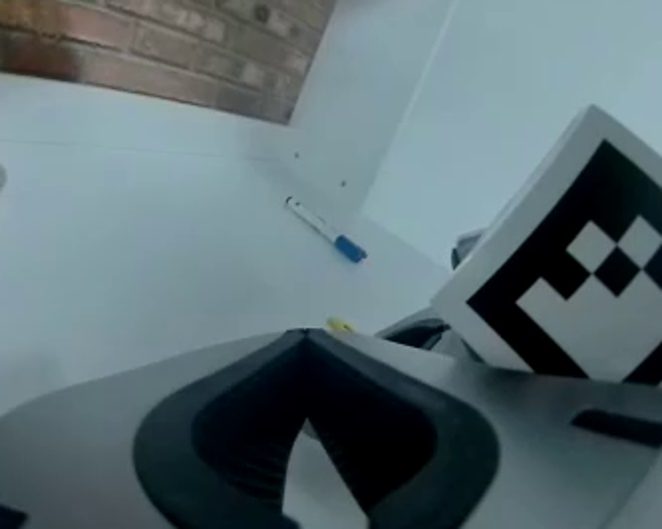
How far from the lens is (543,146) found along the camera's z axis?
379mm

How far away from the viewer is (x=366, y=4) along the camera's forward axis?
0.420 metres

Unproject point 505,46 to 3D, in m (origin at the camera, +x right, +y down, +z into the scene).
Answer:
(0.284, -0.313, 0.351)

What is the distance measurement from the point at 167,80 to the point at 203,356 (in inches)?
19.49

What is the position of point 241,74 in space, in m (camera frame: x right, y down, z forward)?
(-0.171, -0.360, 0.479)

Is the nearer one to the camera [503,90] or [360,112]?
[503,90]

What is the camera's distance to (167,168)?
1.178 feet

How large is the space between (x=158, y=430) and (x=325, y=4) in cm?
74.3

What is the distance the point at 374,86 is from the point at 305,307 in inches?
16.28

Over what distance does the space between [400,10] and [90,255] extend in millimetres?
572

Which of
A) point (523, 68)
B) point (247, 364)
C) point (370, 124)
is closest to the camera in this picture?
point (247, 364)

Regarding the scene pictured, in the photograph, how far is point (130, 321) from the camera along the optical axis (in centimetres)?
16.9

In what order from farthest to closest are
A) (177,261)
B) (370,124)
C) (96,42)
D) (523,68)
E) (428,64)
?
(370,124) → (428,64) → (523,68) → (96,42) → (177,261)

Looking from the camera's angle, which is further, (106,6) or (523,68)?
(523,68)

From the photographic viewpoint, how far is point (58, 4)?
0.632 ft

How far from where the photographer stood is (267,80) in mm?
533

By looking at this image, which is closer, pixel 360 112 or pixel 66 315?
pixel 66 315

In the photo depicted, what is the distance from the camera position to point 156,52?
337 millimetres

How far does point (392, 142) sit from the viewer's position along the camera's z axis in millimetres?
480

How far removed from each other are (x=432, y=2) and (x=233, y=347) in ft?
1.846

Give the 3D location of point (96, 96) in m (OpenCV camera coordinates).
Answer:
(-0.300, -0.197, 0.271)

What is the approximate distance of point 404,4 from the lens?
0.389 meters

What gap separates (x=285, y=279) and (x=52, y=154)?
0.309m
